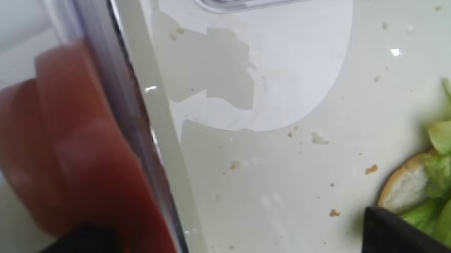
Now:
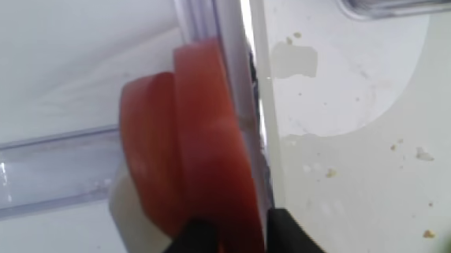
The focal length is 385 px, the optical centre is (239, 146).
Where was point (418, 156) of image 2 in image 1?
[314, 141]
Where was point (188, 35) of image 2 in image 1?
[63, 34]
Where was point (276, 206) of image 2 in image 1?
[184, 203]
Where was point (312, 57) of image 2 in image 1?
[199, 52]
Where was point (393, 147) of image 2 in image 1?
[289, 135]
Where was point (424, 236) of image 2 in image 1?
[330, 215]
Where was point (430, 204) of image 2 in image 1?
[332, 184]
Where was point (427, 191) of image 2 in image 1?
[327, 173]
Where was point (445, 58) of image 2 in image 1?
[326, 47]
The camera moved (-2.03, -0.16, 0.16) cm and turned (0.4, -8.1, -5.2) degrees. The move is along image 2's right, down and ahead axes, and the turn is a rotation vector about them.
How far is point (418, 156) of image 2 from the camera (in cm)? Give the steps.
Same point in image 1: (314, 141)
Lens distortion: small
With the camera's turn undone = (314, 141) rotated by (-0.4, 8.1, 5.2) degrees = (372, 153)
Parallax in x = 372 - 418 = -46 px
Pixels from centre = 372 - 239 = 133 px
Depth = (focal length * move right - pixels from centre * move ahead) / parallax = (385 * (-2.03) - 133 * 0.16) / (-46) = (-781.55 - 21.28) / (-46) = -802.83 / (-46) = 17.5 cm
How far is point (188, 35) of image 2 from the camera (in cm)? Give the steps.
Same point in image 1: (63, 34)
Lens distortion: small
With the camera's turn undone = (63, 34) rotated by (-0.4, 8.1, 5.2) degrees = (135, 30)
Parallax in x = 135 - 188 = -53 px
Pixels from centre = 135 - 239 = -104 px
Depth = (focal length * move right - pixels from centre * move ahead) / parallax = (385 * (-2.03) - (-104) * 0.16) / (-53) = (-781.55 - (-16.64)) / (-53) = -764.91 / (-53) = 14.4 cm
